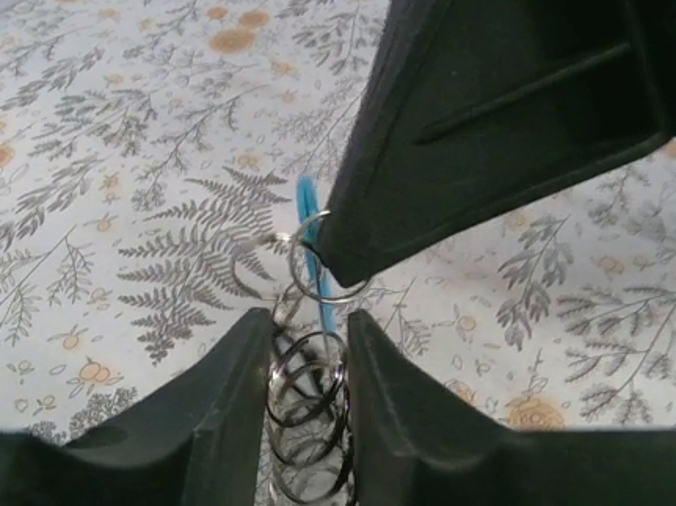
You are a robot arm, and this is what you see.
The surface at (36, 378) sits 32 centimeters from the camera.
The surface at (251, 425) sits 11 centimeters from the camera.
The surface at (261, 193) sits 41 centimeters from the camera.
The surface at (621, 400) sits 31 centimeters from the camera.
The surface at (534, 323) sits 34 centimeters from the camera.
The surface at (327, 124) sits 46 centimeters from the camera.
